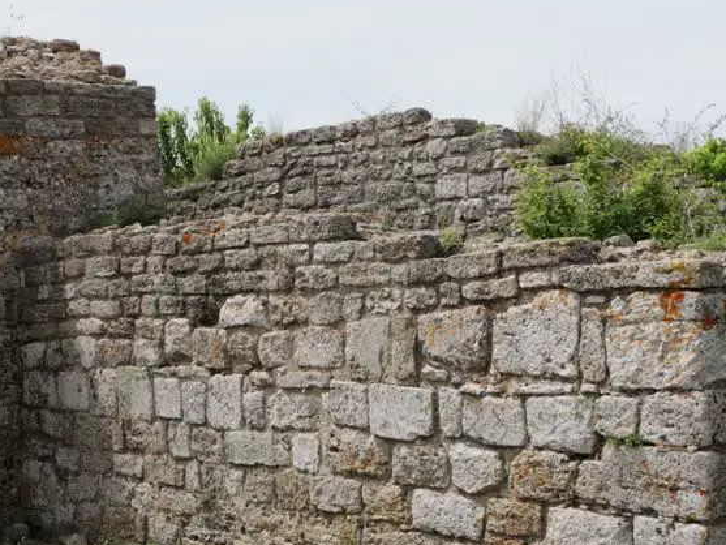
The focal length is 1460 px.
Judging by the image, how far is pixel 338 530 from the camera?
311 inches

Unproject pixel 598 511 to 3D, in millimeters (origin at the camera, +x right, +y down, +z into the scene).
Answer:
(1072, 1087, 6539)

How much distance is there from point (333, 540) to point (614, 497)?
78.6 inches

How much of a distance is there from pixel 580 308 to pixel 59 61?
587cm

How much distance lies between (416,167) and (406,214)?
0.39 m

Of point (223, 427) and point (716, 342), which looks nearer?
point (716, 342)

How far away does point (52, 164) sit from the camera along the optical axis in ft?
34.7

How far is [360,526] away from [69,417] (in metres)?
2.94

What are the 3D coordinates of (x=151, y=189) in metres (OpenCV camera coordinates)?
(-1.58, -0.62, 11.05)

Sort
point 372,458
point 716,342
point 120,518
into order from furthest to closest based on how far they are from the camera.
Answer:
point 120,518 > point 372,458 > point 716,342

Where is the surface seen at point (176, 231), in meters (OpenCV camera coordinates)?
(-1.17, -0.26, 9.23)

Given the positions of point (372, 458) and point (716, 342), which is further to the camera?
point (372, 458)

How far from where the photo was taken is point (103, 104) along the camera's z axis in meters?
10.8

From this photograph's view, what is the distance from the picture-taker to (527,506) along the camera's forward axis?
6.85m

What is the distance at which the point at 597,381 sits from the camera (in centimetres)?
655

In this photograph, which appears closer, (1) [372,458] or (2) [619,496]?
(2) [619,496]

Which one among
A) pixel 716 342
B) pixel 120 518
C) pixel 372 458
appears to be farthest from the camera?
pixel 120 518

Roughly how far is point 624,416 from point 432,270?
1417mm

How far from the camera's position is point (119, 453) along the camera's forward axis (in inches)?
374

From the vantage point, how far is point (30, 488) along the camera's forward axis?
1031cm

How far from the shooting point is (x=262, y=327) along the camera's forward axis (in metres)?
8.47

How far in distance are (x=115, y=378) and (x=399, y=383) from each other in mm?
2661

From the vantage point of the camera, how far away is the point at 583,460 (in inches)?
260
